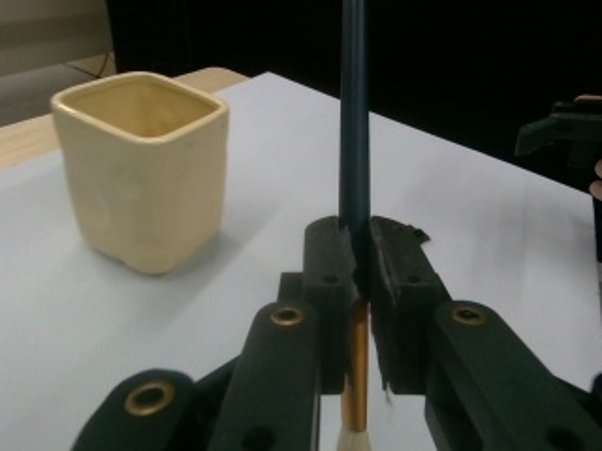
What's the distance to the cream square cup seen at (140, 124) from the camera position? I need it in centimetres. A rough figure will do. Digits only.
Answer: 30
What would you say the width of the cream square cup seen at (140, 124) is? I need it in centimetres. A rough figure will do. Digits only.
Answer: 10
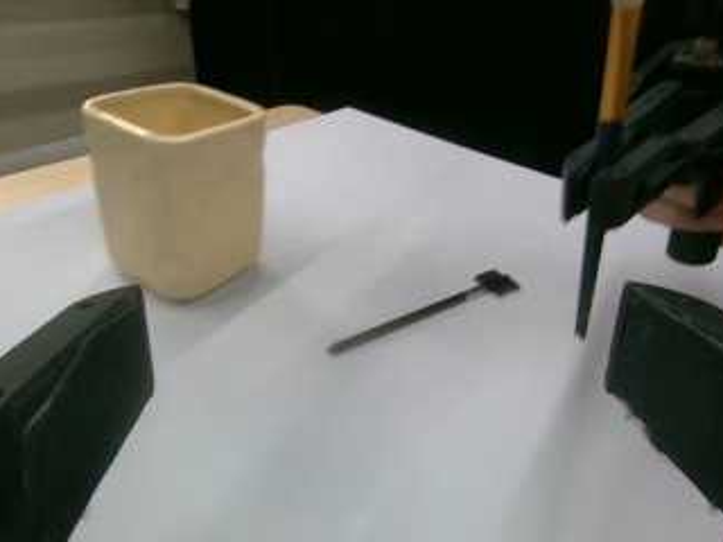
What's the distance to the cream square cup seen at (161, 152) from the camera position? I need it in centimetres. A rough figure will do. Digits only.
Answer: 25
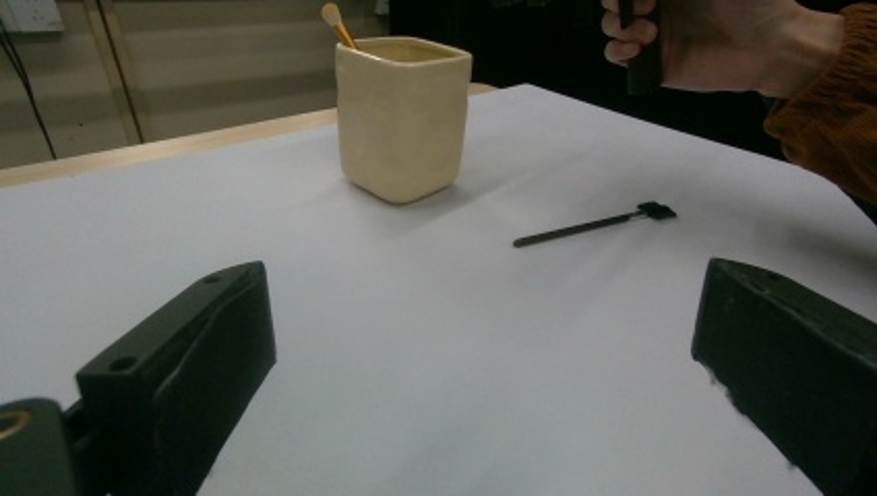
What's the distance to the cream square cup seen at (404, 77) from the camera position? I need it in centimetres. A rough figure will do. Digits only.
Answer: 30
